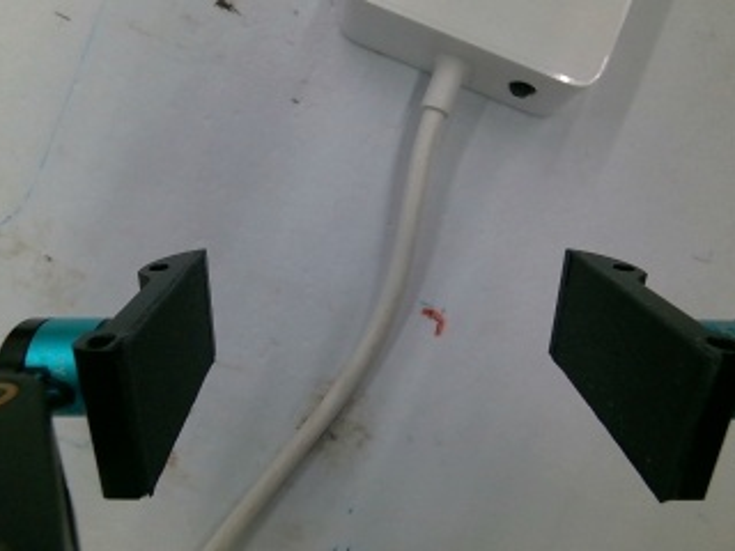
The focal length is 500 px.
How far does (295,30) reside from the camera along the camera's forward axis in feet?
0.58

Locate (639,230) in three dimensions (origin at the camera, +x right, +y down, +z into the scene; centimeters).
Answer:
(9.9, -1.6, 18.7)

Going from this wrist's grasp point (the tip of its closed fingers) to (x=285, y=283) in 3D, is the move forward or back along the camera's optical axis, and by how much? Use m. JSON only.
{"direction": "forward", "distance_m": 0.064}

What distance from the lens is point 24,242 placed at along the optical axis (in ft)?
0.56

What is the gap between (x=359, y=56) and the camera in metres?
0.18

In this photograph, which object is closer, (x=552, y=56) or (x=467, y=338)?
(x=552, y=56)

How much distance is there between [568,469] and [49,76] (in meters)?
0.23

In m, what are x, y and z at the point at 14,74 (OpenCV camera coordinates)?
(-0.125, -0.071, 0.169)

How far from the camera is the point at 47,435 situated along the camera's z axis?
56 millimetres

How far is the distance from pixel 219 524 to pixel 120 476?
0.399 feet

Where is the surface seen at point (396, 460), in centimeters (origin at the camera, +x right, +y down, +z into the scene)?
(1.0, 6.7, 18.2)

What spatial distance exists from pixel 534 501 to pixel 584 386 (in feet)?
0.34

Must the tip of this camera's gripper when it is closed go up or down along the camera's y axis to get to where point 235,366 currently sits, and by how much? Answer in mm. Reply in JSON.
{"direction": "down", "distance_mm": 25}

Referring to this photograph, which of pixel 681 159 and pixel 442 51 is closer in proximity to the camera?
pixel 442 51

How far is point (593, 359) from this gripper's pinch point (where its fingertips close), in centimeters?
4.4

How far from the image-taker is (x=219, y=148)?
0.574 feet

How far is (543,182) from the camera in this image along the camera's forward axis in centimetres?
18.4

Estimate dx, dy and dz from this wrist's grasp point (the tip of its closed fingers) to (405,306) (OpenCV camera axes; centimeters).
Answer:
(1.0, 0.4, 6.7)

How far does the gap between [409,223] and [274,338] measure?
63mm

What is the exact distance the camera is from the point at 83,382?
0.227 feet

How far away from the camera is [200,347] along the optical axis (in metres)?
0.11

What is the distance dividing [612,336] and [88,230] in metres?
0.17

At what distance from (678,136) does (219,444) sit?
0.20 meters

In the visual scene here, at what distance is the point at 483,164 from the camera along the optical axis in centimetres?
18.2
